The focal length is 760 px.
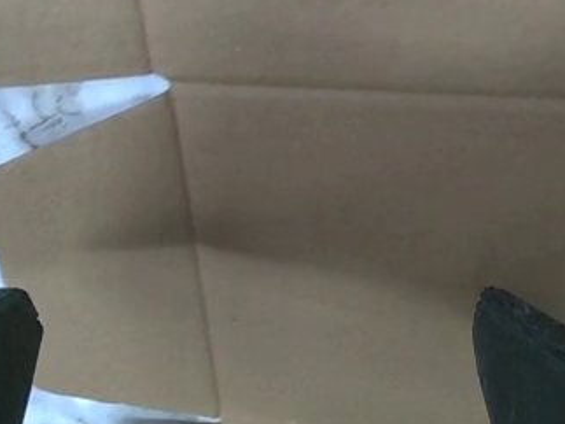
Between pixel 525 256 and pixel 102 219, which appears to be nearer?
pixel 525 256

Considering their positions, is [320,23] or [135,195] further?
[135,195]

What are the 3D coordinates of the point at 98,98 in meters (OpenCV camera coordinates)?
(-0.038, -0.023, 0.157)

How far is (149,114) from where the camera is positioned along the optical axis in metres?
0.155

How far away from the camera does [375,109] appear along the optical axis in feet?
0.457

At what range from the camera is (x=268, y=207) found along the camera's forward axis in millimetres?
157

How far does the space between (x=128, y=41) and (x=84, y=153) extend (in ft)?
0.097

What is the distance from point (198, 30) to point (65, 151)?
4.5 centimetres

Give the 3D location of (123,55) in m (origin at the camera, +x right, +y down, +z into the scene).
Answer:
(-0.031, -0.031, 0.150)

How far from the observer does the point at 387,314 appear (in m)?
0.162

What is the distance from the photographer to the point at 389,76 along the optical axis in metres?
0.136

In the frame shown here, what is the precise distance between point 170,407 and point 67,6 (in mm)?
104

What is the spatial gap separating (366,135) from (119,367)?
9.5 centimetres

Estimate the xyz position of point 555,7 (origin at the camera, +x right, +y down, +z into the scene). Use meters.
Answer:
(0.044, -0.033, 0.122)

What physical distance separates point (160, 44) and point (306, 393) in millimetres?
87

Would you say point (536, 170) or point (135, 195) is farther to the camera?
point (135, 195)

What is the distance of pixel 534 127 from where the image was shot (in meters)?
0.133

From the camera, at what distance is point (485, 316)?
141 millimetres

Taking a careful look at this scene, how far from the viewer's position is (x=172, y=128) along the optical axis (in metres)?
0.155

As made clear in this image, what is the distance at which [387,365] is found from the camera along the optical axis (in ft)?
0.553

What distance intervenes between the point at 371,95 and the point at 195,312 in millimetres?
70
